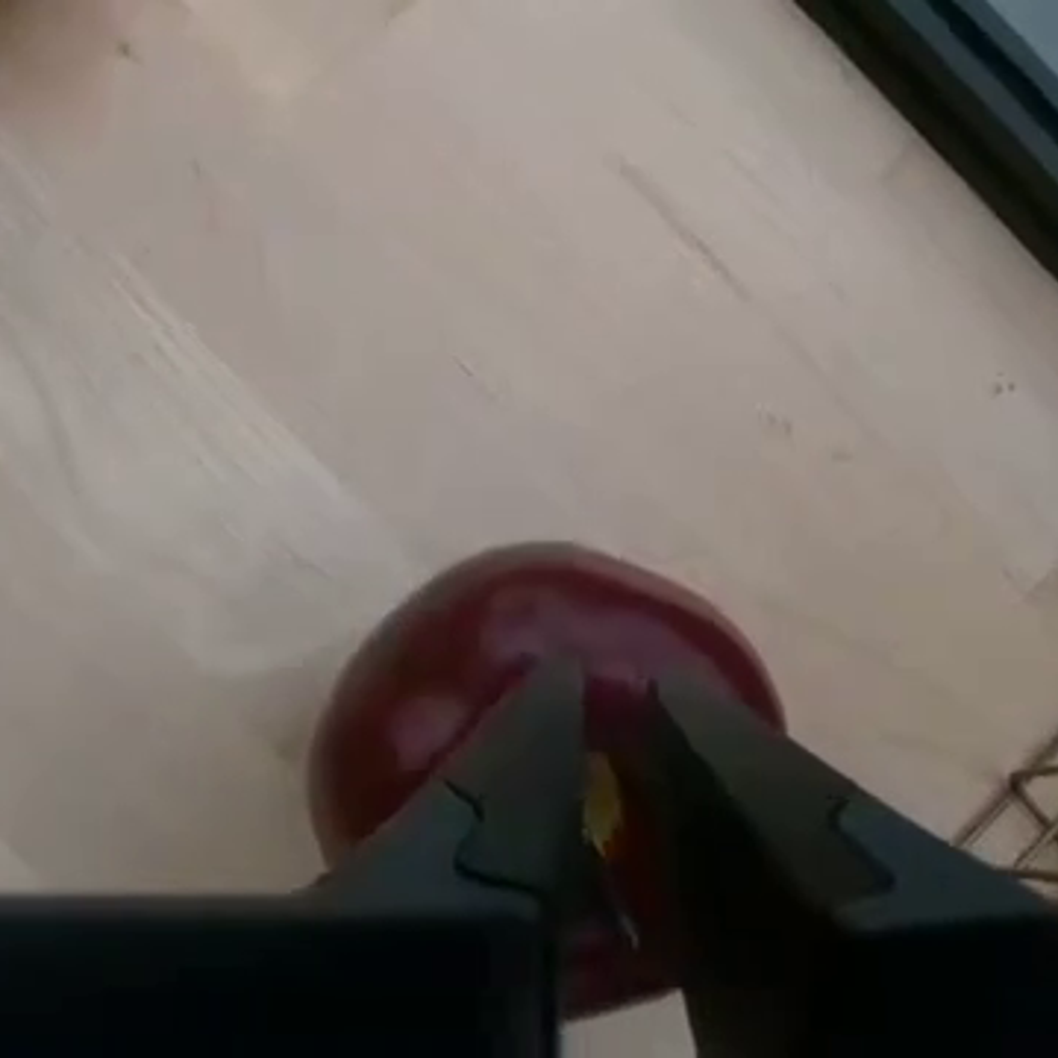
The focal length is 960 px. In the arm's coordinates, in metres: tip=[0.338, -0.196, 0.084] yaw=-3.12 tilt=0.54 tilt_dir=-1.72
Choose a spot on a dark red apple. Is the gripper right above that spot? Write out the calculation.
Dark red apple: at (542, 601)
Where the gripper would land: (541, 696)
Offset right in the picture ≈ -0.008 m
Offset up in the picture ≈ 0.012 m
Picture right, in the arm's axes = (cos(yaw), sin(yaw)) = (cos(-3.12), sin(-3.12)) = (-1.000, -0.022)
Picture up, in the arm's axes = (-sin(yaw), cos(yaw)) = (0.022, -1.000)
Move = offset right × picture right + offset up × picture up = -0.008 × (-1.000, -0.022) + 0.012 × (0.022, -1.000) = (0.008, -0.012) m
New position = tip + move = (0.338, -0.196) + (0.008, -0.012) = (0.346, -0.208) m
Distance to move = √(0.008² + (-0.012)²) = 0.014 m
Lined up (within 0.02 m)? 0.014 < 0.02, so yes
